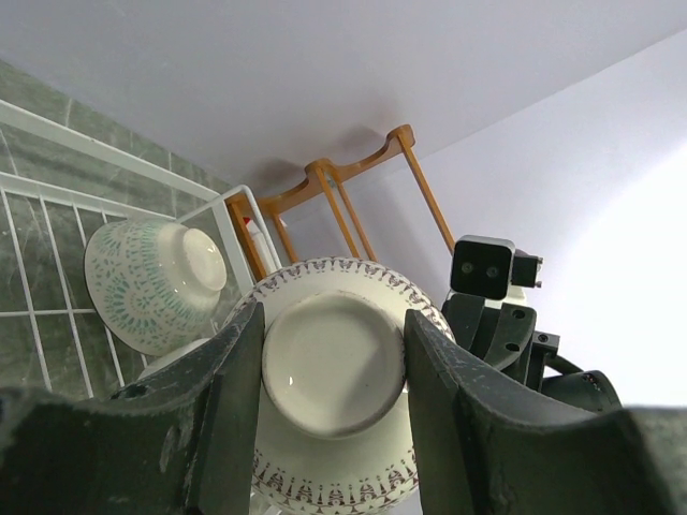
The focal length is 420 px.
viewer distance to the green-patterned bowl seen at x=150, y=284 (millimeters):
291
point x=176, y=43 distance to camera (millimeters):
418
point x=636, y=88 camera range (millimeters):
745
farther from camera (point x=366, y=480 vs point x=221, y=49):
point x=221, y=49
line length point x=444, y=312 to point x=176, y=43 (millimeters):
372
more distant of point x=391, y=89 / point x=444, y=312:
point x=391, y=89
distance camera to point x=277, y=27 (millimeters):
442
